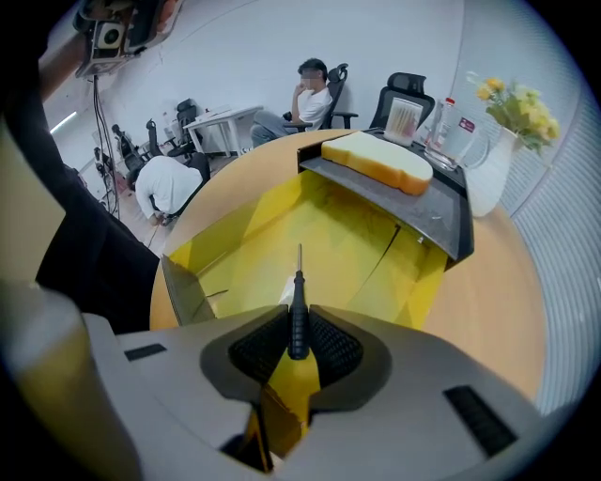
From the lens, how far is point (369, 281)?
139 millimetres

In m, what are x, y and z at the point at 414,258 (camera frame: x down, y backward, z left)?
(0.029, -0.149, -0.142)

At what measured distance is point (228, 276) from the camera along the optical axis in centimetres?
14.6

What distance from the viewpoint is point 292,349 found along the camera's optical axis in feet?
0.313

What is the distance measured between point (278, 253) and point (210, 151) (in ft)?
9.965

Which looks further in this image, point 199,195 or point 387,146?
point 199,195

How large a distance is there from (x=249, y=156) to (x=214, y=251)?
0.990ft

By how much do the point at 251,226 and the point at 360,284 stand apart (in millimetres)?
144

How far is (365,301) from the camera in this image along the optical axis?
128 mm

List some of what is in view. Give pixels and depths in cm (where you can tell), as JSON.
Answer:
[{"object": "thin black screwdriver", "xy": [299, 305], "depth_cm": 10.8}, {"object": "black tray", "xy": [413, 211], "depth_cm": 11.8}, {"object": "yellow see-through container", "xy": [235, 249]}]

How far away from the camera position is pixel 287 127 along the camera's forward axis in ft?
3.346

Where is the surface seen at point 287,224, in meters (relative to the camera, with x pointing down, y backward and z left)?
(-0.016, -0.186, 0.018)

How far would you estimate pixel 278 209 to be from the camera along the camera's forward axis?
18.7 centimetres

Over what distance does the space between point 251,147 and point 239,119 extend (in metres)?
0.443

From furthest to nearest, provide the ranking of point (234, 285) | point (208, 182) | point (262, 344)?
point (208, 182) → point (234, 285) → point (262, 344)

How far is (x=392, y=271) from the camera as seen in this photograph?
0.470ft

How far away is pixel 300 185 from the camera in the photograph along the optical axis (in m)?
0.186

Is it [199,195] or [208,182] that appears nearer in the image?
[199,195]
